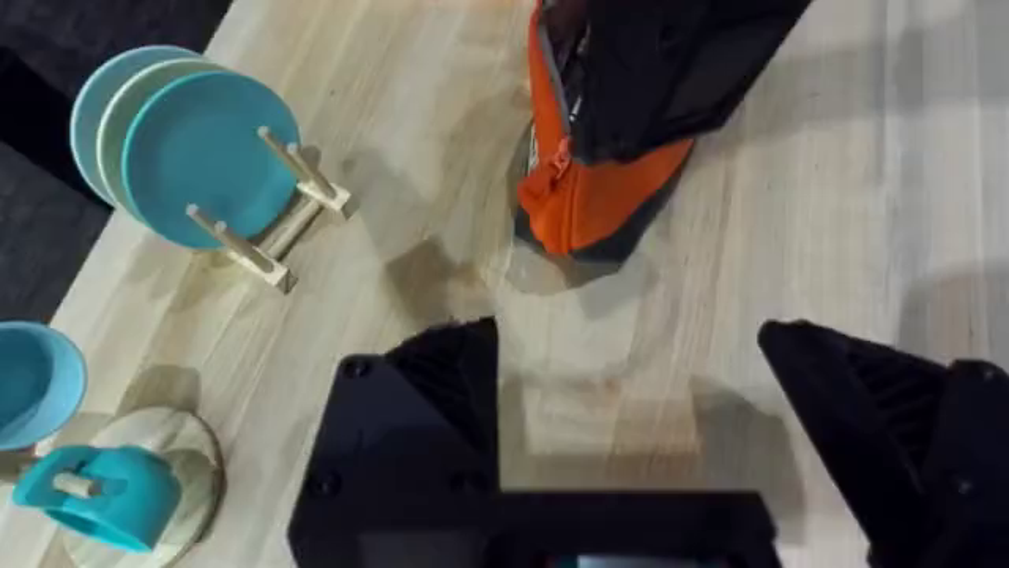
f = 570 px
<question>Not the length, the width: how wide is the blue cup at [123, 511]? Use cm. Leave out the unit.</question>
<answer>6.4</answer>
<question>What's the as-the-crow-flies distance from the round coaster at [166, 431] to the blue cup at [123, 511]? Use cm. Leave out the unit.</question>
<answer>9.6</answer>
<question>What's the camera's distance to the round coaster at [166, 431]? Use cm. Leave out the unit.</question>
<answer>36.1</answer>
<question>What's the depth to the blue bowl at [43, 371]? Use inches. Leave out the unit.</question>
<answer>11.1</answer>
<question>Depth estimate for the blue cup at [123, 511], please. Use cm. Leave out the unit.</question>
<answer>27.2</answer>
